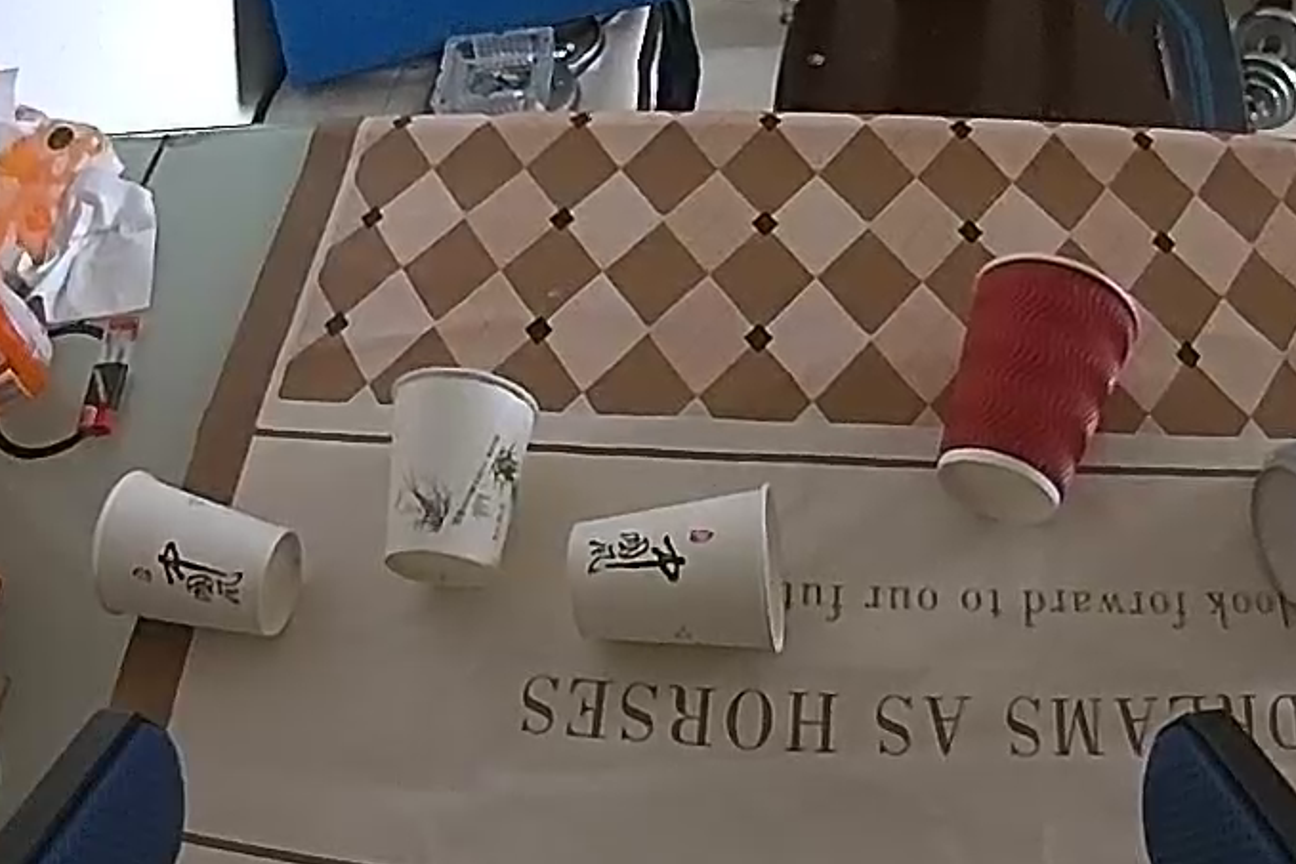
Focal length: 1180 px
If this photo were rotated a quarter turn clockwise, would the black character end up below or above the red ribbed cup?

Above.

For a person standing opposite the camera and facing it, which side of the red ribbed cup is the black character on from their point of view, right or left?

Right.

